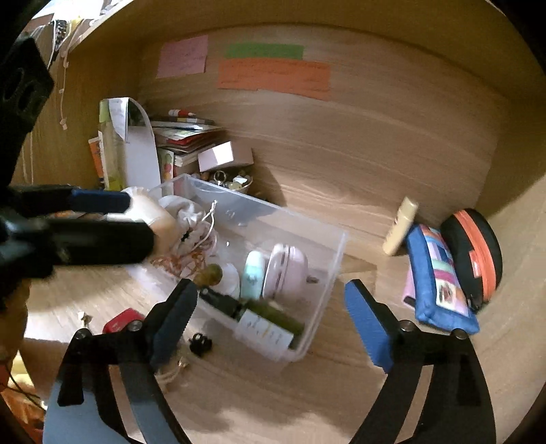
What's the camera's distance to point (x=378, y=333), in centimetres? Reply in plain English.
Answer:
About 7.1 cm from the camera.
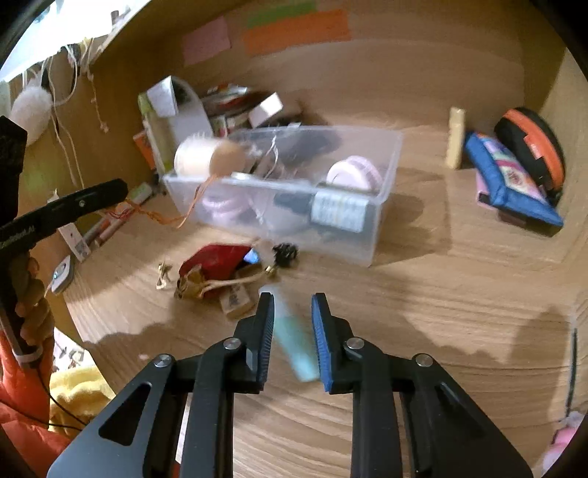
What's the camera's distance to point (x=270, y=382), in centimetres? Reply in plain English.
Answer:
About 13.1 cm from the camera.
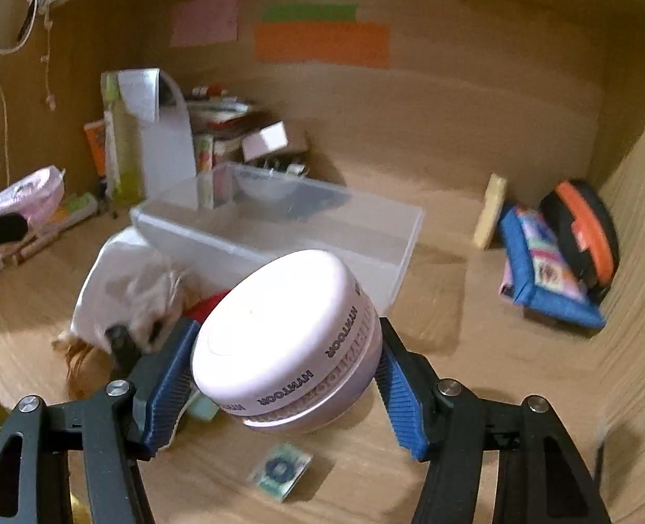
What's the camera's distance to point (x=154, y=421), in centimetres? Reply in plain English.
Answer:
About 6.2 cm from the camera.
